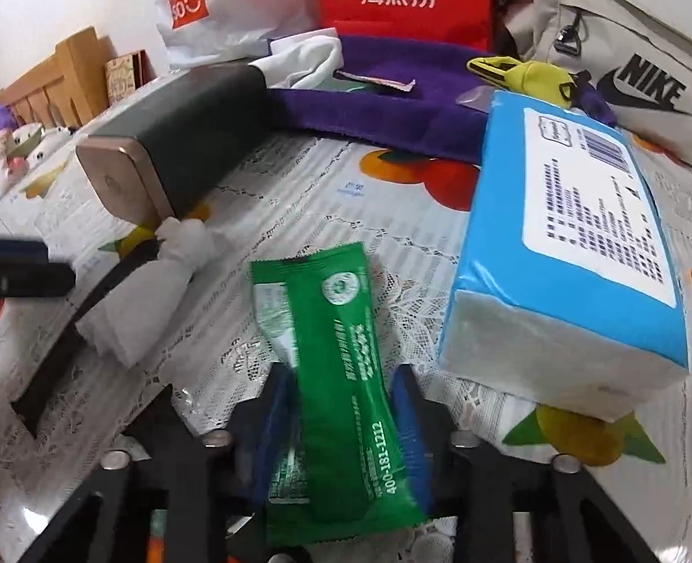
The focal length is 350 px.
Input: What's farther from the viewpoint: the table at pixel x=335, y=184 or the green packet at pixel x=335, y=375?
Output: the table
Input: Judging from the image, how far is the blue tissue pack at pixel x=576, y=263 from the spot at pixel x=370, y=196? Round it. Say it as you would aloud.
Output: thirteen centimetres
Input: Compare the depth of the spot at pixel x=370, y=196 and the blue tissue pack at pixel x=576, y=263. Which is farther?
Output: the spot at pixel x=370, y=196
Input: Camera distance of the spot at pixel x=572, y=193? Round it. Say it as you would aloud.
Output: eleven centimetres
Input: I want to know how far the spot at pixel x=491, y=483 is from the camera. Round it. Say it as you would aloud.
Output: six centimetres
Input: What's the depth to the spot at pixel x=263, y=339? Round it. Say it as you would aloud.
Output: fourteen centimetres
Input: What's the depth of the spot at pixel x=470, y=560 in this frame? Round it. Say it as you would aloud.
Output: four centimetres
